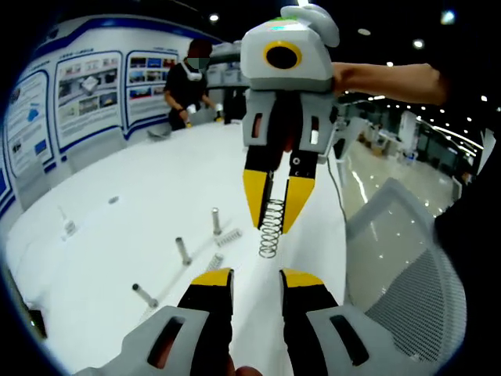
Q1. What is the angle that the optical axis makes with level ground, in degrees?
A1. About 30 deg.

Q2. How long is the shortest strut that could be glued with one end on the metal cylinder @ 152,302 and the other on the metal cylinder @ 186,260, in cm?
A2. About 8.1 cm.

